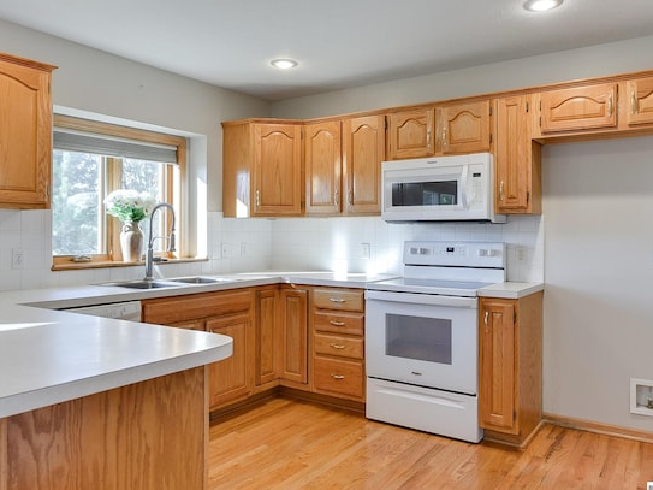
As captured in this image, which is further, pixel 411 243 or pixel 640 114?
pixel 411 243

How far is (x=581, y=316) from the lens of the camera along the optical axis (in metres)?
3.11

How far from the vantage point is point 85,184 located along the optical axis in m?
3.45

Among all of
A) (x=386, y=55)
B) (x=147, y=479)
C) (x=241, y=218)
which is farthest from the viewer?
(x=241, y=218)

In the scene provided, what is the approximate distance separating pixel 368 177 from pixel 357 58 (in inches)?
31.0

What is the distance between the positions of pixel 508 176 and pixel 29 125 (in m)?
2.57

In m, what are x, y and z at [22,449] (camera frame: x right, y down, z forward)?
(-0.63, 0.42, 1.10)

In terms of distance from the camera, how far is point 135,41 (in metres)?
3.11

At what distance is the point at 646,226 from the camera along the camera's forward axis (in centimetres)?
291

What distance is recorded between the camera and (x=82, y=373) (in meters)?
1.14

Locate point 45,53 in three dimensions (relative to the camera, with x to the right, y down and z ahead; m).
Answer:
(-1.58, -1.07, 3.00)

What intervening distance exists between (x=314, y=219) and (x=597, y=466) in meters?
2.62

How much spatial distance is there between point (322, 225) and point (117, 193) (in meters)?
1.57

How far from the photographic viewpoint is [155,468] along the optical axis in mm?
1362

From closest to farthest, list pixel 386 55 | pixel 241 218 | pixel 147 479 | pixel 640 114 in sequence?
pixel 147 479 → pixel 640 114 → pixel 386 55 → pixel 241 218

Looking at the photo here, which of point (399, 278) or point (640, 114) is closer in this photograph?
point (640, 114)

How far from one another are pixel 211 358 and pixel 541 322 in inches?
97.6

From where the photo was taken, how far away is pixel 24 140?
2563 millimetres

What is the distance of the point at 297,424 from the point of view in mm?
3256

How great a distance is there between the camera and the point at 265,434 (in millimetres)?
3099

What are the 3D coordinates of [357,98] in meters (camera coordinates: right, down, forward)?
(0.24, -1.14, 4.03)

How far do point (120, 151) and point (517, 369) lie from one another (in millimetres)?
2880
